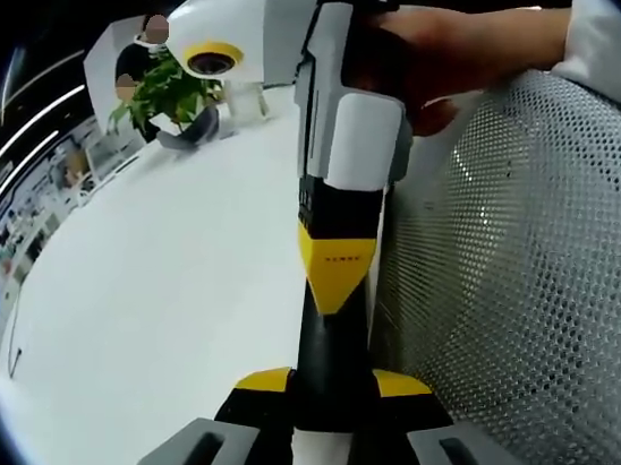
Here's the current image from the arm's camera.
> How do the remote control at pixel (x=329, y=355) and the potted plant at pixel (x=170, y=95) compare, which is closer to the camera?
remote control
> Give the depth of the surface at (x=209, y=152) relative to the camera. Give it in cm. Number only.
47.6
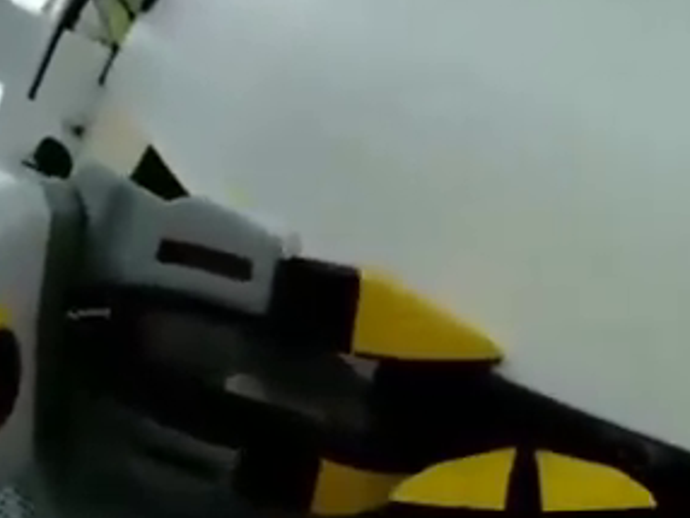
> How do the surface at (x=459, y=6) and the surface at (x=481, y=507) compare, which is closer to the camera?
surface at (x=481, y=507)
> Give the depth of the surface at (x=107, y=292) relative to the camera. Give it in cm. Number only.
13.1
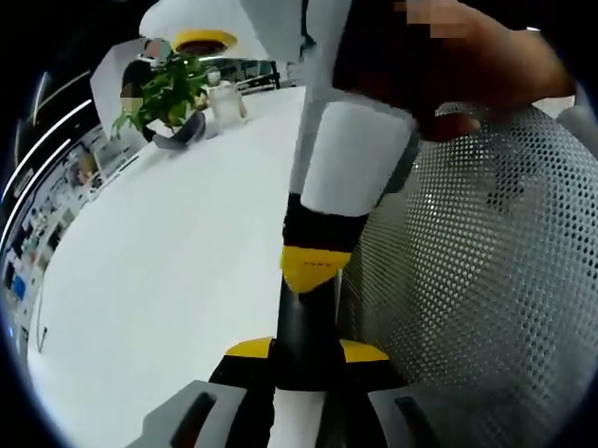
> How do the potted plant at pixel (x=165, y=97) and the white table at pixel (x=157, y=280) compare, which is closer to the camera?
white table
> Give the depth of the surface at (x=164, y=212) relative to the camera. Give it in cm. Number only.
26.6
